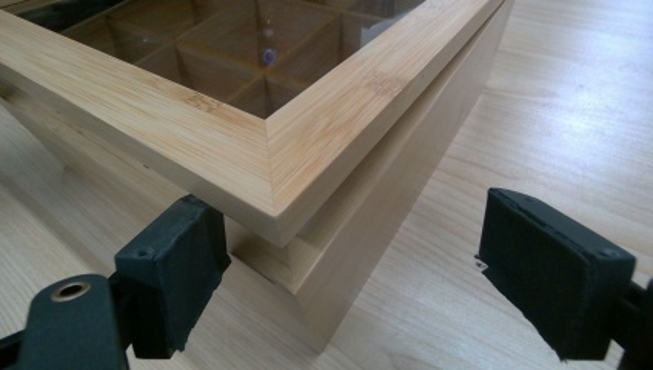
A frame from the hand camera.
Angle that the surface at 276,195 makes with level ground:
4°
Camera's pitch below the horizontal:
51°
